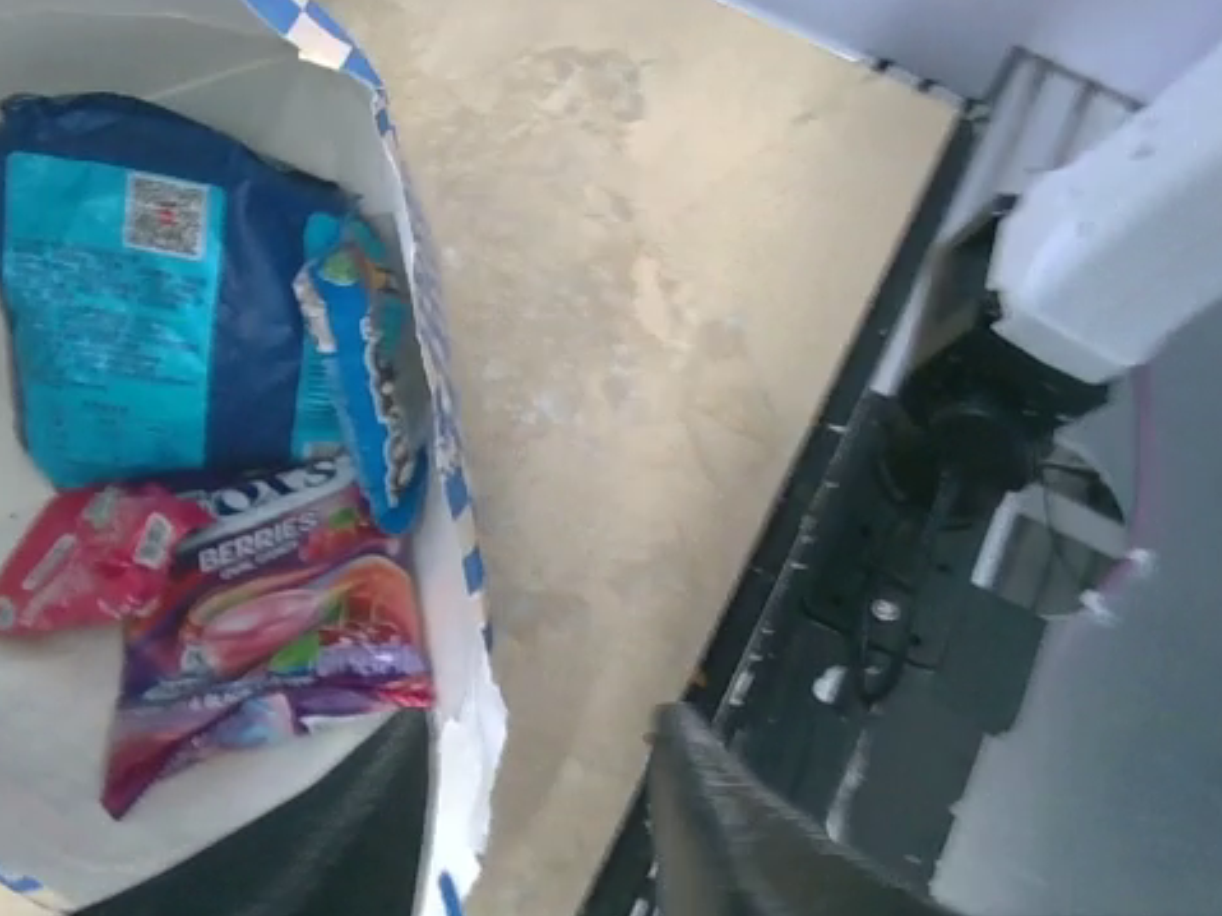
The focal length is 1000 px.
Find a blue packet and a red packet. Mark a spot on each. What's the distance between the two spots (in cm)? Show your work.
Blue packet: at (144, 253), depth ≈ 39.0 cm
Red packet: at (88, 562), depth ≈ 42.3 cm
Difference in the image plane ≈ 12.8 cm
Depth difference = 42.3 - 39.0 = 3.3 cm
Distance = √(difference in the image plane² + depth difference²) = √(12.8² + 3.3²) = 13.2 cm
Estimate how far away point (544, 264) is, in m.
0.527
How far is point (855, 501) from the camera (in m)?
0.485
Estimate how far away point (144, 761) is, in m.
0.397
